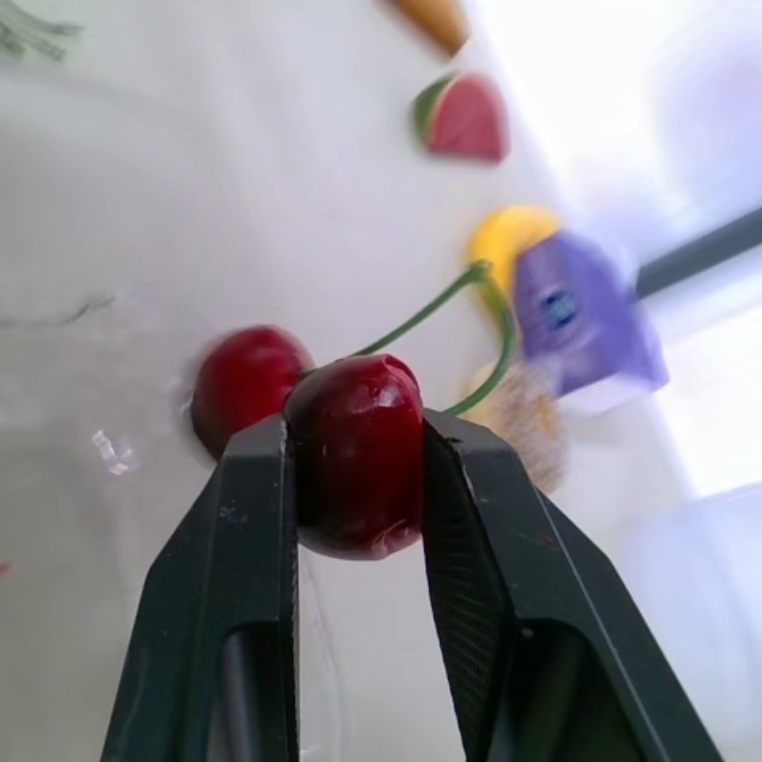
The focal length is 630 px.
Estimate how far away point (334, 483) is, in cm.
8.6
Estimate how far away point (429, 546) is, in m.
0.09
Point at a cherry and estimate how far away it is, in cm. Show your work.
Position in the image: (353, 416)
Opposite edges: (346, 359), (372, 558)
Span in the image = √((372 − 346)² + (558 − 359)²) = 201 px
Real span ≈ 2.9 cm
Distance = focal length × real span ÷ span in the image = 630 × 2.9 ÷ 201 = 9.1 cm
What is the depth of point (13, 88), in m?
0.27
